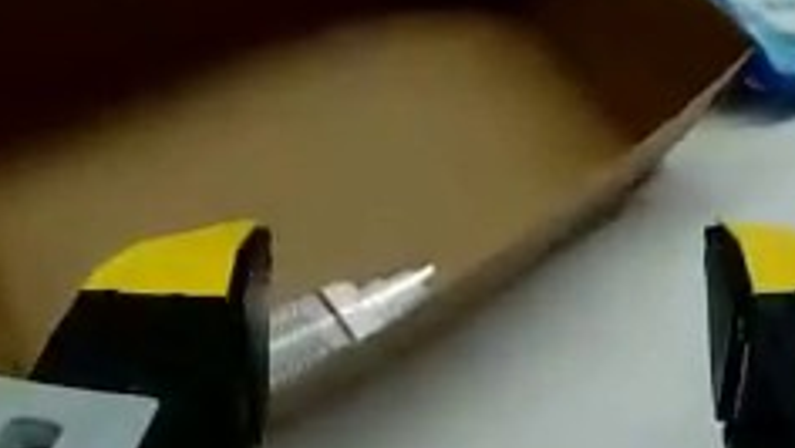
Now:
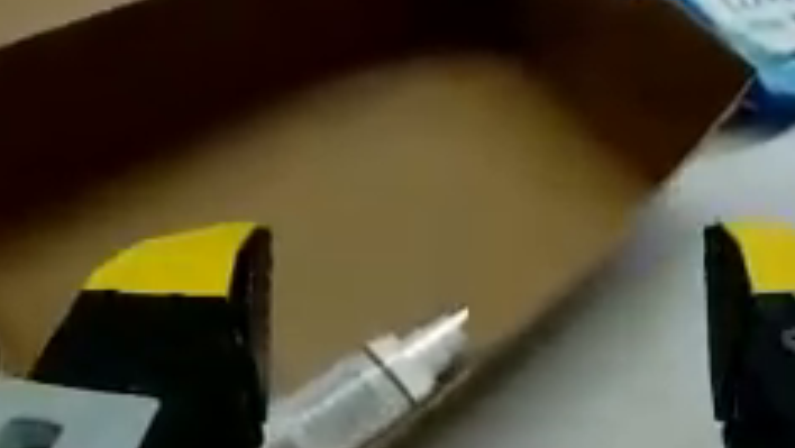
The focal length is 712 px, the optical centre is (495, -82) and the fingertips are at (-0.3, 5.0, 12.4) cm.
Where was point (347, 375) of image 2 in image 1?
[300, 320]
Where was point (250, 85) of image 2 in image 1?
[248, 25]
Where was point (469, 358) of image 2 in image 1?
[433, 303]
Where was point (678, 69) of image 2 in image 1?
[674, 31]
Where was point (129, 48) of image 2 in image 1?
out of view
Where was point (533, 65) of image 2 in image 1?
[531, 23]
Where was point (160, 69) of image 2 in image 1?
out of view
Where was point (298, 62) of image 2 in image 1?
[297, 5]
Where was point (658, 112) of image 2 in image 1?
[651, 73]
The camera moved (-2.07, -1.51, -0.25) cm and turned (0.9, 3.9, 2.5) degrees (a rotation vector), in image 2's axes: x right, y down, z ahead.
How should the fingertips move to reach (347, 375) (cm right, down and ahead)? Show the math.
Match in image 1: (300, 320)
Lens distortion: large, but it has little effect on this depth
Corrected for the turn = (300, 320) rotated by (-0.9, -3.9, -2.5) degrees = (263, 353)
Disparity in x = 263 − 347 = -84 px
Pixels from centre = 263 − 495 = -232 px
Depth = (focal length × move right − pixels from centre × move ahead) ÷ disparity = (712 × (-2.07) − (-232) × (-0.25)) ÷ (-84) = (-1473.84 − 58) ÷ (-84) = -1531.84 ÷ (-84) = 18.2 cm
Right of the camera ≈ -4.5 cm
Down from the camera ≈ 14.0 cm
From the fingertips = (right, down, depth) − fingertips = (-4.5, 14.0, 18.2) − (-0.3, 5.0, 12.4) = (-4.2, 9.0, 5.8) cm
Would closing now pinch that exact spot? no
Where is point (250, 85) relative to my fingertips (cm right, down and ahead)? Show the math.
Match in image 1: (248, 25)
Lens distortion: large, but it has little effect on this depth
Corrected for the turn = (248, 25) rotated by (-0.9, -3.9, -2.5) degrees = (197, 52)
Disparity in x = 197 − 250 = -53 px
Pixels from centre = 197 − 495 = -298 px
Depth = (focal length × move right − pixels from centre × move ahead) ÷ disparity = (712 × (-2.07) − (-298) × (-0.25)) ÷ (-53) = (-1473.84 − 74.5) ÷ (-53) = -1548.34 ÷ (-53) = 29.2 cm
Right of the camera ≈ -10.6 cm
Down from the camera ≈ 7.3 cm
From the fingertips = (right, down, depth) − fingertips = (-10.6, 7.3, 29.2) − (-0.3, 5.0, 12.4) = (-10.3, 2.3, 16.8) cm
Would closing now pinch that exact spot? no
